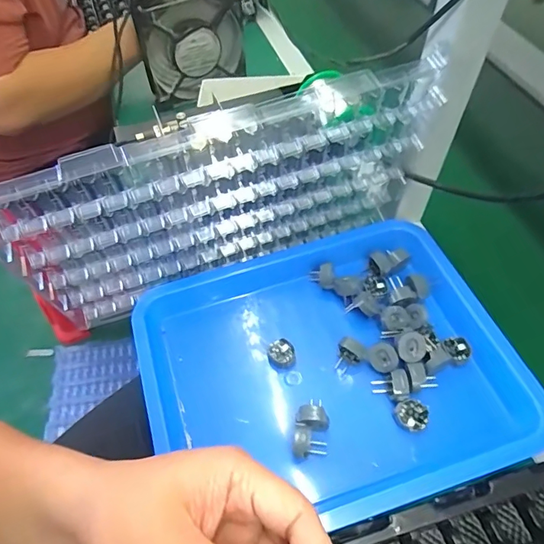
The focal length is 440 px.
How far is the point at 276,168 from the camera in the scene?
14.86 inches

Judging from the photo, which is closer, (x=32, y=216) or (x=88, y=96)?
(x=32, y=216)

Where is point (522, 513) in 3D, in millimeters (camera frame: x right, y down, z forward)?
(200, 193, 366)

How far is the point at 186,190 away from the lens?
1.156 ft

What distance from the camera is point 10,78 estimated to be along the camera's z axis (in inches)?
22.69

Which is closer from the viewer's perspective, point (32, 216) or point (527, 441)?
point (32, 216)

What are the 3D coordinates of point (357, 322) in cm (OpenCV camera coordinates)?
(9.2, 5.5, 48.8)

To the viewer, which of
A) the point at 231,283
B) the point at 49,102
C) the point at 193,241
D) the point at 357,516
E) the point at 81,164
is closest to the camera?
the point at 81,164

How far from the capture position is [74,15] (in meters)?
0.790

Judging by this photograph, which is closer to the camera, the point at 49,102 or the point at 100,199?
the point at 100,199

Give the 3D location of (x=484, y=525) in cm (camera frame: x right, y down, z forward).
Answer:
(16.4, 19.7, 35.3)

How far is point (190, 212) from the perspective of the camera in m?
0.374

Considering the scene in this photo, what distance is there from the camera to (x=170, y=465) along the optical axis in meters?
0.226

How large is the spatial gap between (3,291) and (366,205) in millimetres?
1280

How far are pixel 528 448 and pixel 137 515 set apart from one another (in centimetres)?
31.7

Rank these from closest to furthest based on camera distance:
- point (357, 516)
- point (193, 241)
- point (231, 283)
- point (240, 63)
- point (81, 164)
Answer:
point (81, 164), point (357, 516), point (193, 241), point (231, 283), point (240, 63)

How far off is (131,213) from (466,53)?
30.2 cm

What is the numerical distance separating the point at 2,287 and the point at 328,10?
139.4 centimetres

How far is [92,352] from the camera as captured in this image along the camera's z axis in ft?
3.409

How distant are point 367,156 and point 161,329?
0.269 m

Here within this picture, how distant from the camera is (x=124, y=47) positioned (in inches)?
25.49

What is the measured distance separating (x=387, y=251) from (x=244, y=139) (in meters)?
0.236

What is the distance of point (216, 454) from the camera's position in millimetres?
227
